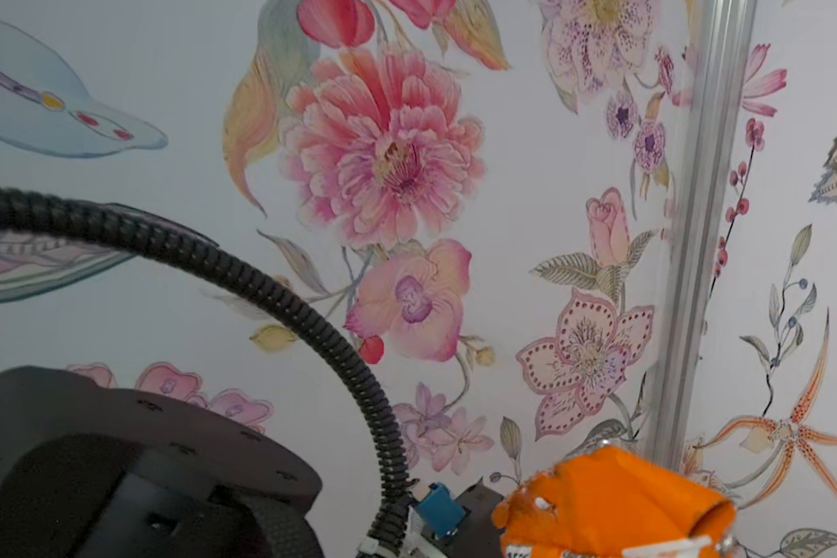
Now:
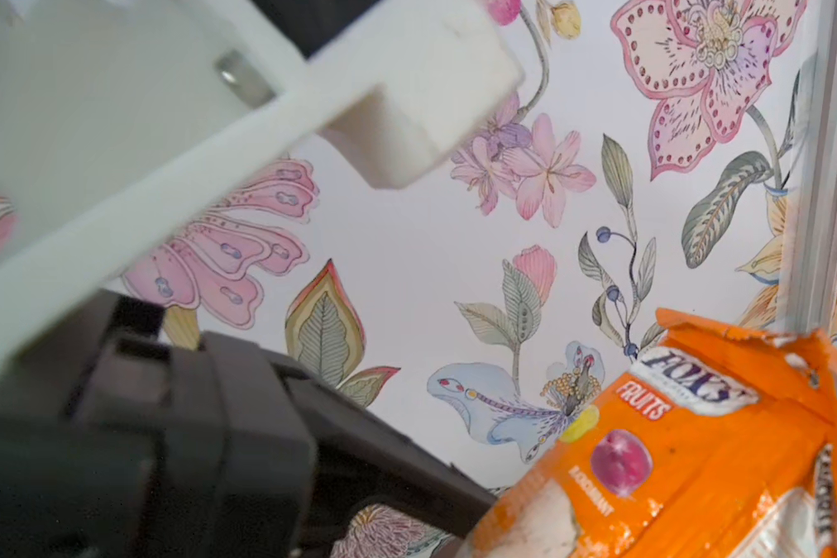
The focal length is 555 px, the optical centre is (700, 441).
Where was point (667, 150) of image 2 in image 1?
[549, 423]
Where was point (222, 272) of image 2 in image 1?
hidden
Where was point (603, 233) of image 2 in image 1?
[495, 476]
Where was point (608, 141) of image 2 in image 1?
[506, 420]
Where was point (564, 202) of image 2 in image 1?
[468, 459]
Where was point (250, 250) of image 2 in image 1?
hidden
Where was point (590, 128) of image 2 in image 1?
[494, 414]
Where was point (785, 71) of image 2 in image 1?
[635, 372]
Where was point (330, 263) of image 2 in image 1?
hidden
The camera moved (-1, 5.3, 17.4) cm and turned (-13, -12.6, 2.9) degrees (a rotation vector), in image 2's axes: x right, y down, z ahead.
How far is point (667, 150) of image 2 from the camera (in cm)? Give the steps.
In image 1: (549, 423)
Lens distortion: small, but non-square pixels can throw off triangulation
Depth by eye ≈ 40.8 cm
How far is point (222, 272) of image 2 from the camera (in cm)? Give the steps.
In image 1: hidden, so can't triangulate
Depth by eye ≈ 29.9 cm
